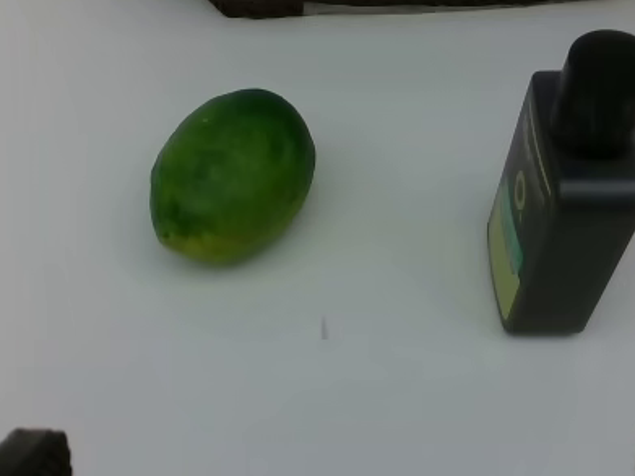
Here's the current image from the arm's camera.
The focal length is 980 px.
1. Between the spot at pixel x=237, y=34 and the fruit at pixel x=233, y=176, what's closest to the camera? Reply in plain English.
The fruit at pixel x=233, y=176, it seems.
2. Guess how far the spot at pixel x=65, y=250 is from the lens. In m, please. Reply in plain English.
Roughly 0.442 m from the viewpoint.
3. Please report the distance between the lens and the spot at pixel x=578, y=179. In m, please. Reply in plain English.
Around 0.342 m.
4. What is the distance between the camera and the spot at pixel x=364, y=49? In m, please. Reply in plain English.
Looks like 0.524 m.
